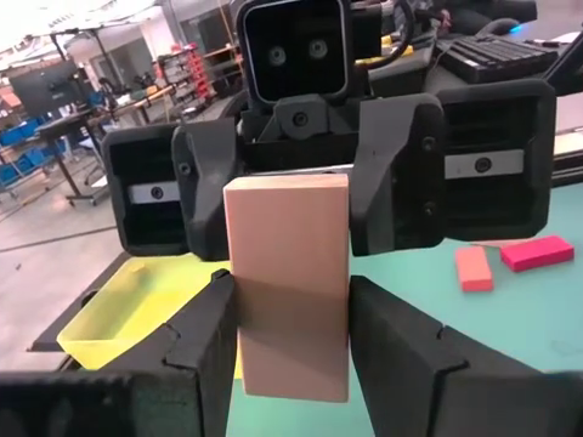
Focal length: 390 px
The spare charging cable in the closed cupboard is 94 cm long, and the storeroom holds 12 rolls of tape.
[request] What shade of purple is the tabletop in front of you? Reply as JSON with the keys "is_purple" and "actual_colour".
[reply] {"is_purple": false, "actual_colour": "green"}
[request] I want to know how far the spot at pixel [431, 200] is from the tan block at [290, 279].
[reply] ~8.1cm
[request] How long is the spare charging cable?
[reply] 94 cm long
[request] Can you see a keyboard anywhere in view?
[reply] Yes, there is a black keyboard towards the upper right.
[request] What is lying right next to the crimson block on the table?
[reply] A coral-orange block is lying next to the crimson one.
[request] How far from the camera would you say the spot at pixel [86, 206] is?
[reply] ~421.3cm
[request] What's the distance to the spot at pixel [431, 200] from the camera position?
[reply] ~15.6cm
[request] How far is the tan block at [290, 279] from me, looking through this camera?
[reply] ~10.0cm
